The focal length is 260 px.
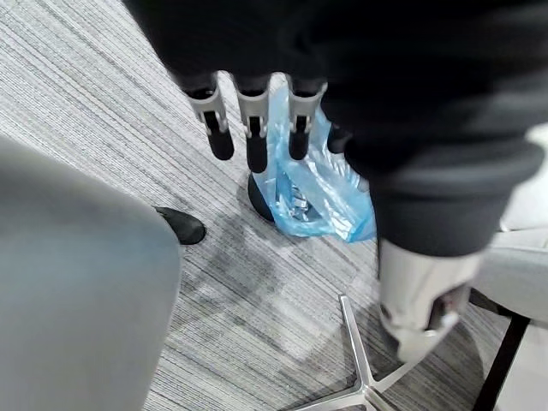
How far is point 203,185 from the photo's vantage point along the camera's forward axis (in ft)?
1.870

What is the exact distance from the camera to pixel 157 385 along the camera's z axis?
529mm

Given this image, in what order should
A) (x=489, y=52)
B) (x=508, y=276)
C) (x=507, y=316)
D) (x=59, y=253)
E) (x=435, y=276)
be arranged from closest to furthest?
(x=489, y=52) < (x=435, y=276) < (x=59, y=253) < (x=508, y=276) < (x=507, y=316)

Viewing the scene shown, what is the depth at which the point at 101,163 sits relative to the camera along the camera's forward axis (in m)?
0.507

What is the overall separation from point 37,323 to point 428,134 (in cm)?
14.3

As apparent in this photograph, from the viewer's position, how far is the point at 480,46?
0.038 m

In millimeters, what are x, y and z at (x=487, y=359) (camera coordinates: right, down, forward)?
(664, 474, 844)

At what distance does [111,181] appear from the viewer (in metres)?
0.512

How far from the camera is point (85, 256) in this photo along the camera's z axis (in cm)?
12.0

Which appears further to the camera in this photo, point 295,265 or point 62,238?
point 295,265

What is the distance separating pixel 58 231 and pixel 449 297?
5.75 inches

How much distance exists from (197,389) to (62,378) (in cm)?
54.9

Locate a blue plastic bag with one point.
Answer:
[317,189]

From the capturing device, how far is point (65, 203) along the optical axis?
0.387 ft

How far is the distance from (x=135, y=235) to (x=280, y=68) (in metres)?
0.135

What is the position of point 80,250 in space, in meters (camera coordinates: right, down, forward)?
(-0.092, 0.017, 0.119)

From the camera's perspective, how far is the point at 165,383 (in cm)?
53.5

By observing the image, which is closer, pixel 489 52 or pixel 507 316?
pixel 489 52
